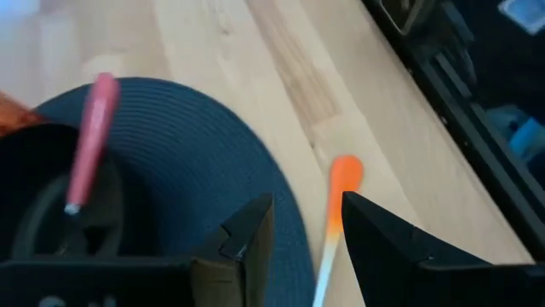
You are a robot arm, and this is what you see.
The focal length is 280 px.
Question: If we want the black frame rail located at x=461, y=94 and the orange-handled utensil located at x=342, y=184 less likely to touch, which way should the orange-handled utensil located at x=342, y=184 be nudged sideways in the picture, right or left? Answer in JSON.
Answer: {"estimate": "left"}

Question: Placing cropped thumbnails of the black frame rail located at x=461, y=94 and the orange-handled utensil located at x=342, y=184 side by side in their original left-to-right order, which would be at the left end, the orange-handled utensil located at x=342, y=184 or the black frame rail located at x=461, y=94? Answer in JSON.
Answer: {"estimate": "the orange-handled utensil"}

